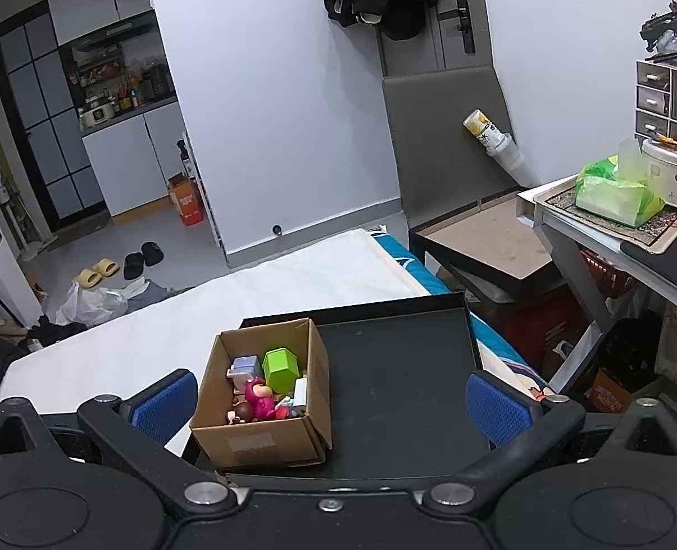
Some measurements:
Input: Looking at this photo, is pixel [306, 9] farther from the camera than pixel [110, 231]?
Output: no
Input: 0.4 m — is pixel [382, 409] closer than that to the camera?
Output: no
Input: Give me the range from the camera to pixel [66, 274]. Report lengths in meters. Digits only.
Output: 2.26
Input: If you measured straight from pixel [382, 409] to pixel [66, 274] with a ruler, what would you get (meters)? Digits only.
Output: 2.47
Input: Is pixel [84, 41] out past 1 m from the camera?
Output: yes
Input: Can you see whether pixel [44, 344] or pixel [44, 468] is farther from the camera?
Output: pixel [44, 344]
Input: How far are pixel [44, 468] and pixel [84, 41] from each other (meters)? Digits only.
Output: 3.25
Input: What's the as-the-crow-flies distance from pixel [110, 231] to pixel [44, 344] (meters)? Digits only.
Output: 1.31
